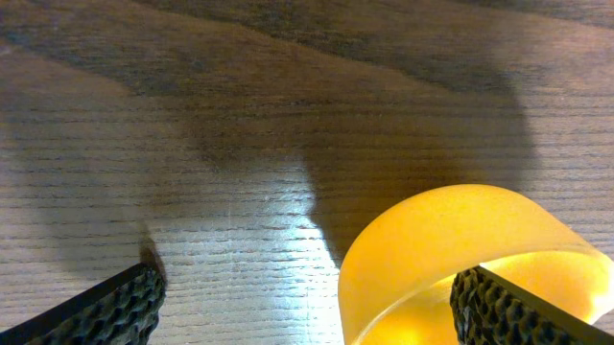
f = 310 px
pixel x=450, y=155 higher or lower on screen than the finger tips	higher
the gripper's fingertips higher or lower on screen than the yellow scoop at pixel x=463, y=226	lower
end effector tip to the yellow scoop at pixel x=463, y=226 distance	5.0 cm
